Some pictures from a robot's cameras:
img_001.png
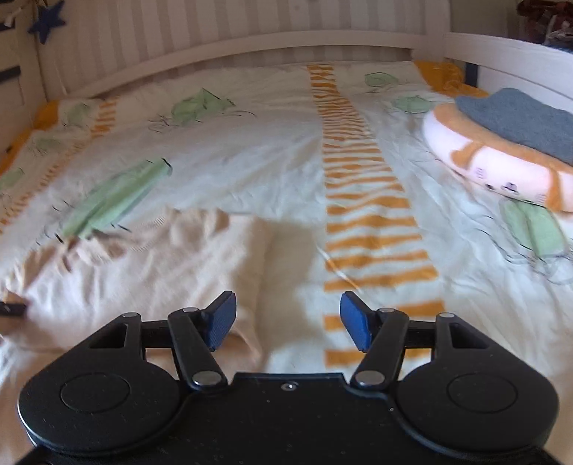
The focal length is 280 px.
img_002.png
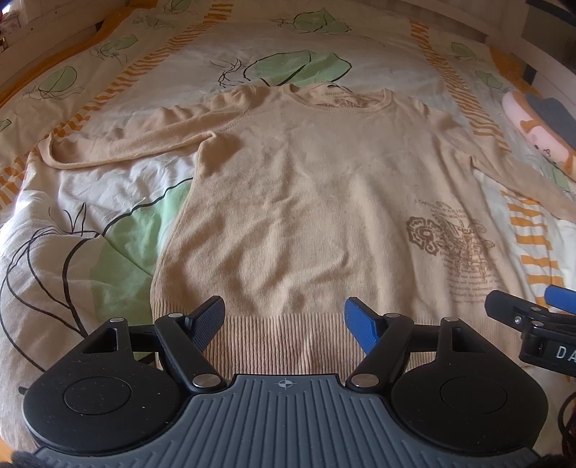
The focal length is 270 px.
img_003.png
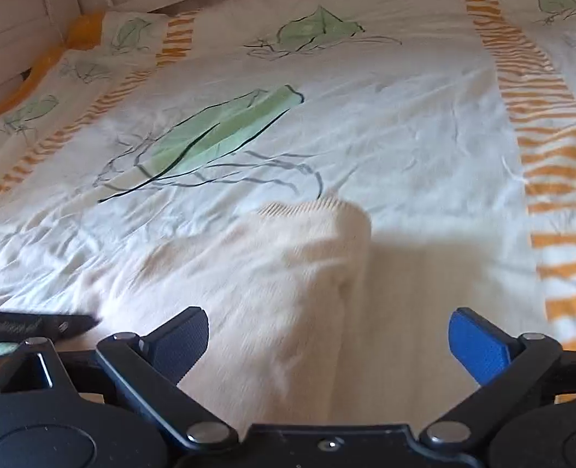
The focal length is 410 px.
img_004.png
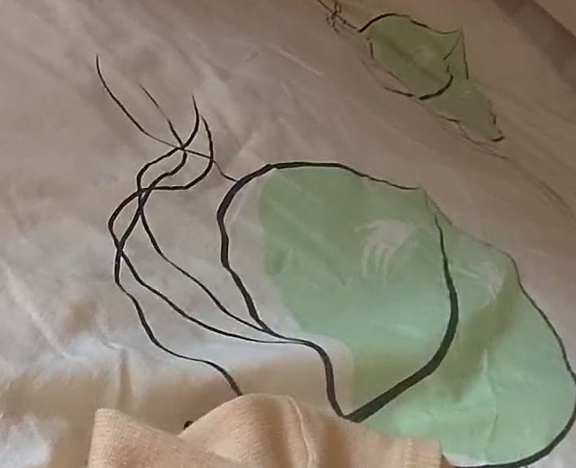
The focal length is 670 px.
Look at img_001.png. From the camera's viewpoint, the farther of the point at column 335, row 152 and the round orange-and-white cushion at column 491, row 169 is the point at column 335, row 152.
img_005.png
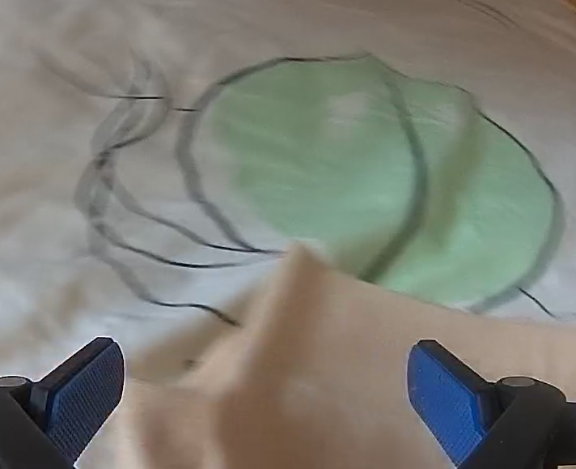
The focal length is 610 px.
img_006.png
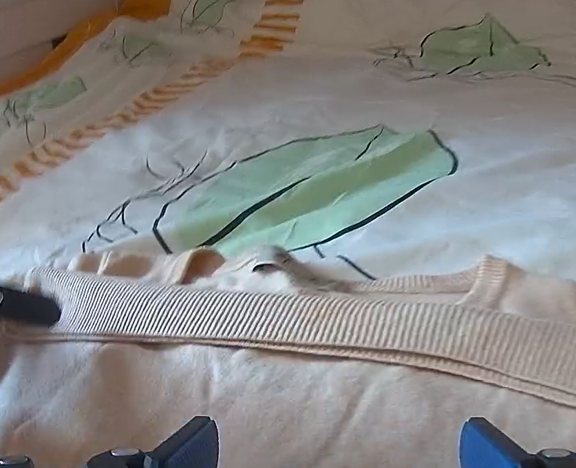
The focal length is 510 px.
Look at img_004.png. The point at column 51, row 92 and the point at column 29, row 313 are 0.159 m apart.
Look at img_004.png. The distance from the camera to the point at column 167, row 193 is 0.311 m.
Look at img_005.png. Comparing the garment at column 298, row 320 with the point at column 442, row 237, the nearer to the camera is the garment at column 298, row 320.
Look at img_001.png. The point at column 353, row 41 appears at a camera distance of 0.902 m.
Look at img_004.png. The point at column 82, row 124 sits 0.312 m from the camera.
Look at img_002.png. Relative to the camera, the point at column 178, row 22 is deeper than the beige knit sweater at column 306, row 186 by 0.462 m.
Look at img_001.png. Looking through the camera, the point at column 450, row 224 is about 0.262 m away.
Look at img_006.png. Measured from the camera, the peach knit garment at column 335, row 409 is 0.187 m away.
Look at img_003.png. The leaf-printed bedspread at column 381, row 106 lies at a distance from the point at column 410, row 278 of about 0.293 m.
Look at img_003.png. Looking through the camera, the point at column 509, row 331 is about 0.186 m away.
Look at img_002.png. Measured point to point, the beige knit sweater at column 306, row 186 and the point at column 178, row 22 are 1.047 m apart.
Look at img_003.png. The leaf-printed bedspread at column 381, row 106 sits 0.464 m from the camera.
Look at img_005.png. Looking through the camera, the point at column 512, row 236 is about 0.327 m away.
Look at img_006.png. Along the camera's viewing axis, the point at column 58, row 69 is 0.958 m out.
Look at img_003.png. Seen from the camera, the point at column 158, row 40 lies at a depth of 1.107 m.
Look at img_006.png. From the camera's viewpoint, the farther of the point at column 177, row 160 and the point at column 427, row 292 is the point at column 177, row 160.
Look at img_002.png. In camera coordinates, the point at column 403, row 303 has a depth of 0.211 m.
